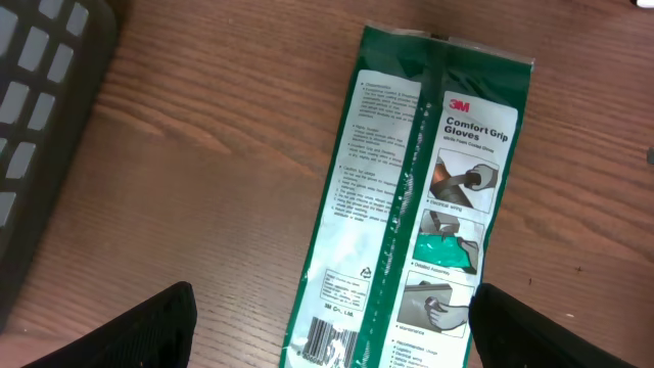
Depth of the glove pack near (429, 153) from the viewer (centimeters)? About 25.1 cm.
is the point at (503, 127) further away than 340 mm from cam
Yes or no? no
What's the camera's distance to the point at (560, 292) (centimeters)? Depth: 25.4 cm.
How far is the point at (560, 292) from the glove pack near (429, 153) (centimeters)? Just about 14.8 cm.
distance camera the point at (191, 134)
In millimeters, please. That's 277 mm.
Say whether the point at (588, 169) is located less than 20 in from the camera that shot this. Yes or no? yes
